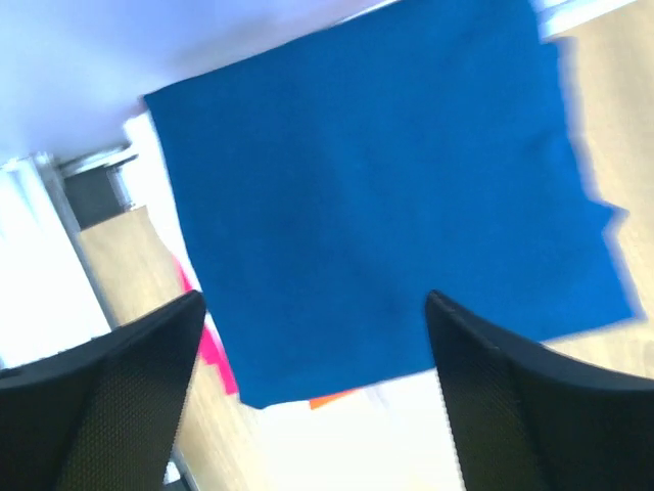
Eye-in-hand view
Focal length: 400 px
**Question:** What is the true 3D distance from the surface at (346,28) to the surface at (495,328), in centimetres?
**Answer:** approximately 19.9 centimetres

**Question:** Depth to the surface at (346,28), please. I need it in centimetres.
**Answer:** approximately 23.1 centimetres

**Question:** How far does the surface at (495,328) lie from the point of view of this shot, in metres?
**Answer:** approximately 0.104 metres

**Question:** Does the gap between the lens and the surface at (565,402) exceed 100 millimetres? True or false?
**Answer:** false

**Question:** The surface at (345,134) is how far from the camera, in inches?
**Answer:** approximately 9.2 inches

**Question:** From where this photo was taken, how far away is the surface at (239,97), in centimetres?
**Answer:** approximately 22.6 centimetres

